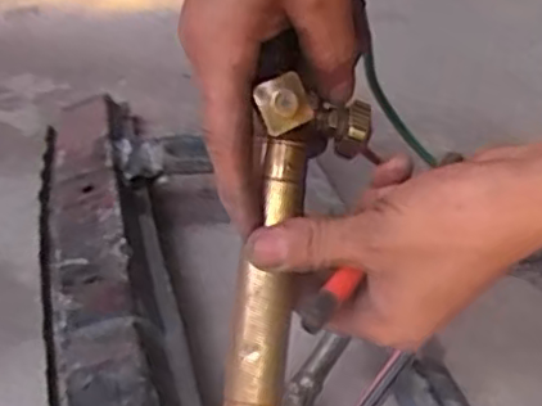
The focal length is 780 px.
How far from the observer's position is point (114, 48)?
1.640m

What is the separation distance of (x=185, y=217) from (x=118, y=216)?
229 mm

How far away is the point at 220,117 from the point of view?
1.093 ft

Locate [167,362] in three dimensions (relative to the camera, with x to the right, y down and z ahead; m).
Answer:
(-0.089, 0.142, 0.705)

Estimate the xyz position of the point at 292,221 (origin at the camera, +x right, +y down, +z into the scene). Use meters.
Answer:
(0.010, 0.009, 0.349)

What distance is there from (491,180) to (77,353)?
0.483 metres

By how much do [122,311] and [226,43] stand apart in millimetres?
459

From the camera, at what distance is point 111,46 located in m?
1.641

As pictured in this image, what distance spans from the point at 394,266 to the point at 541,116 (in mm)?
1282

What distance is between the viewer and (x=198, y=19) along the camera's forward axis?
0.330 metres

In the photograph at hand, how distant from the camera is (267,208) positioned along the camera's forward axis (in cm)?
36.5

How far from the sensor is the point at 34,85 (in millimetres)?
1441

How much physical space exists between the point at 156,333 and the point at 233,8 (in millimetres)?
468

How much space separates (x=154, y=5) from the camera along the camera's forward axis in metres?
1.852

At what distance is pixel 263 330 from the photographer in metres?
0.360

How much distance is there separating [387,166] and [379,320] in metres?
0.074

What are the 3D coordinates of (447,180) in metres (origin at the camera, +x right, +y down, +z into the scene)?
(0.074, -0.010, 0.321)

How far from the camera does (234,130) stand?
1.102 feet
